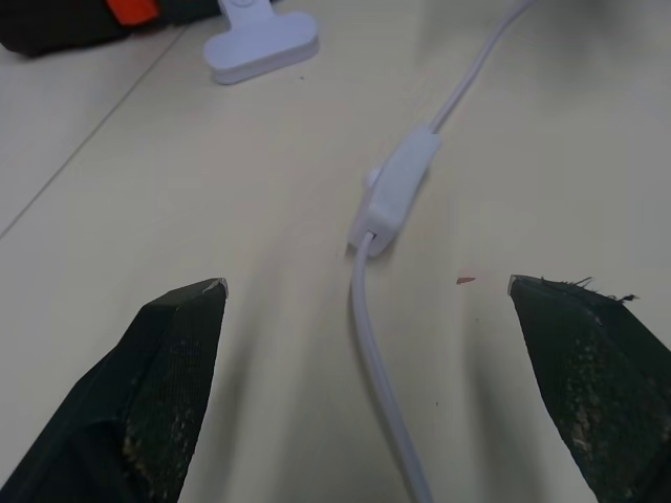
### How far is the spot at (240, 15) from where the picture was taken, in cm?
25.1cm

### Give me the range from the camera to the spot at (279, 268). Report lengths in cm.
16.6cm

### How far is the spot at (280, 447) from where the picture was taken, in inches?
5.0in

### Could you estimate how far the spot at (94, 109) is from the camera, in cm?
26.5cm

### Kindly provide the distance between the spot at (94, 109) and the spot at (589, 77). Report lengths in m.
0.287m

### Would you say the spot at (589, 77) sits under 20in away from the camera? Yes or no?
yes

